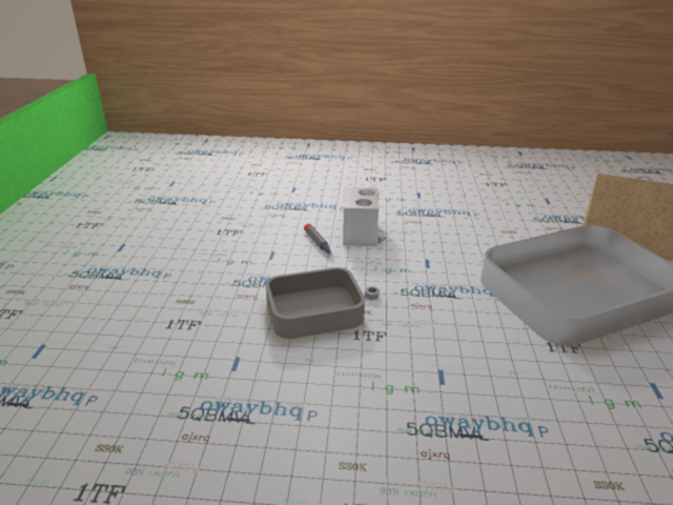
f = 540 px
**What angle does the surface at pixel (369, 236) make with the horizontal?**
About 90°

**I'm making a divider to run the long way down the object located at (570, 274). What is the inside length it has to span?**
About 234 millimeters

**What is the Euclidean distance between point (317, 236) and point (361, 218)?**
About 80 millimeters

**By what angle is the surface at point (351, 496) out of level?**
About 0°

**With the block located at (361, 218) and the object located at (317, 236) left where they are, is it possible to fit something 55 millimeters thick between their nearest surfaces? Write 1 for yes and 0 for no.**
0

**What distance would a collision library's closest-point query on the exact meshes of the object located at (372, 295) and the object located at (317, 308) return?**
About 15 millimeters

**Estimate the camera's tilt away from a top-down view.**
About 58°

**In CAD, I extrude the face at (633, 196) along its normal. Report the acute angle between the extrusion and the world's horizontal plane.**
About 26°

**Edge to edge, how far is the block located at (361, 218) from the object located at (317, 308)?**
About 115 millimeters

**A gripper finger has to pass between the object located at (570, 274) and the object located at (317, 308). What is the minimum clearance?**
About 193 millimeters

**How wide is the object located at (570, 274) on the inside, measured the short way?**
About 174 millimeters

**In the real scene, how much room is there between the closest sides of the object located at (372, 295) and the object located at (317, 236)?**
About 97 millimeters

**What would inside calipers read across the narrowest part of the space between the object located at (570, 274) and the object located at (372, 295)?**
About 157 millimeters

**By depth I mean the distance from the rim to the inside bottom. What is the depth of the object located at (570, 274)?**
About 39 millimeters

